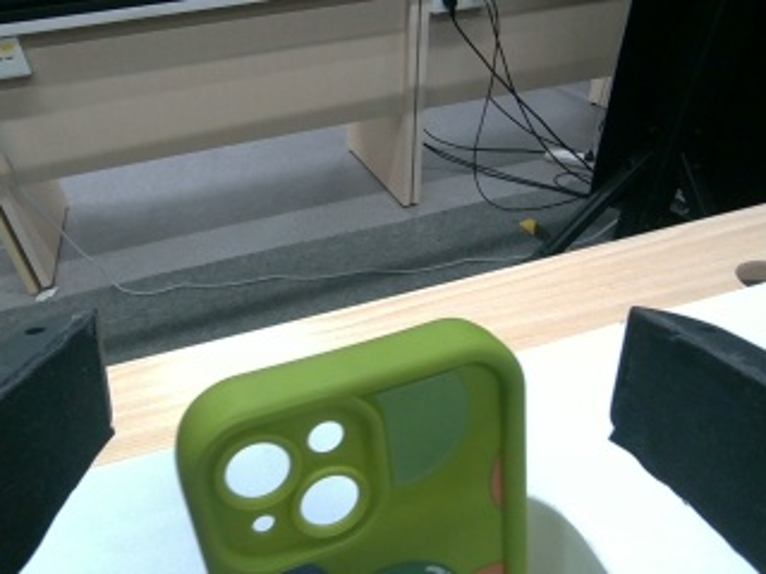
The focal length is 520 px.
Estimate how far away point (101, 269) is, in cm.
165.6
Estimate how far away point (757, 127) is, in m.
1.121
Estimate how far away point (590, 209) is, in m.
1.366
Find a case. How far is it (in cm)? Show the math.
Position in the image: (374, 467)
Opposite edges: (175, 446), (523, 446)
Size in the image = 523 - 175 = 348 px
Physical size: about 7.6 cm
Distance from the camera = focal length * physical size / size in the image = 520 * 7.6 / 348 = 11.4 cm
